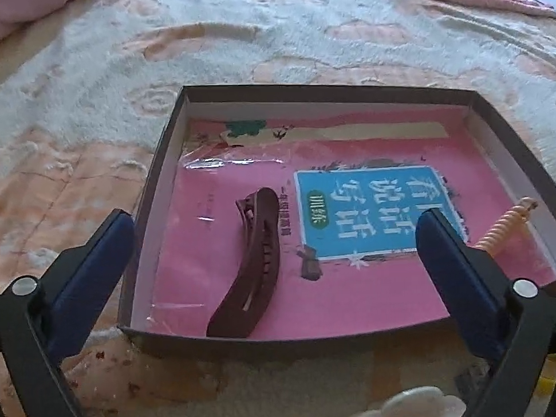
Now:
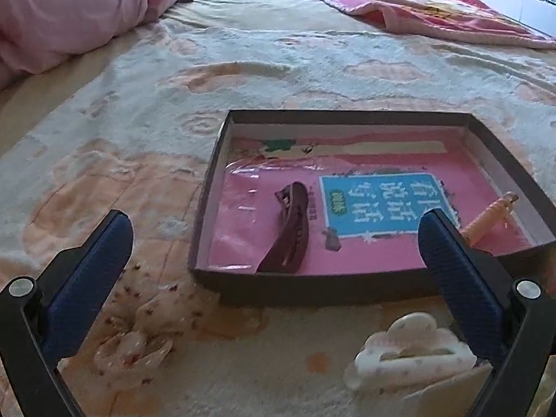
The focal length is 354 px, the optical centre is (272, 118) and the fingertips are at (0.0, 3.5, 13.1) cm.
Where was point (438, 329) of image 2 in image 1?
[443, 399]
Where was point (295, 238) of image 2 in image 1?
[261, 269]
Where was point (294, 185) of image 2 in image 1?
[260, 193]
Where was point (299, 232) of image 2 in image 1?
[267, 258]
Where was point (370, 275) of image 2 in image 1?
[359, 336]
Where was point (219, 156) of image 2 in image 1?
[167, 147]
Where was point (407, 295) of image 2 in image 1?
[406, 342]
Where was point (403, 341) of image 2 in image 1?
out of view
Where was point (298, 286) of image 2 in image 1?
[265, 348]
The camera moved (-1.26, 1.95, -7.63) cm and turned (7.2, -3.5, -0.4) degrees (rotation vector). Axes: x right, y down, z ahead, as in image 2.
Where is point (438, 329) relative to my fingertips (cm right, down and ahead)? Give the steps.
Same point in image 1: (443, 399)
Lens distortion: too large to triangulate
Estimated depth ≈ 16.6 cm
Right of the camera ≈ 9.9 cm
Down from the camera ≈ 12.6 cm
Offset = (right, down, depth) - fingertips = (9.9, 12.6, 16.6) - (0.0, 3.5, 13.1) = (9.9, 9.1, 3.5) cm
Between the fingers? no
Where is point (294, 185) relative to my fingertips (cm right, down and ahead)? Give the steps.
Same point in image 1: (260, 193)
Lens distortion: small
With the camera's turn undone = (260, 193) rotated by (-7.2, 3.5, 0.4) degrees = (281, 241)
Disparity in y = 241 - 185 = 56 px
Pixels from centre = 241 - 118 = 123 px
Depth = (focal length × move down - pixels from centre × move ahead) / disparity = (354 × 1.95 - 123 × (-7.63)) / 56 = (690.3 - (-938.49)) / 56 = 1628.79 / 56 = 29.1 cm
Right of the camera ≈ 1.8 cm
Down from the camera ≈ 5.7 cm
Offset = (right, down, depth) - fingertips = (1.8, 5.7, 29.1) - (0.0, 3.5, 13.1) = (1.8, 2.2, 16.0) cm
Between the fingers? no
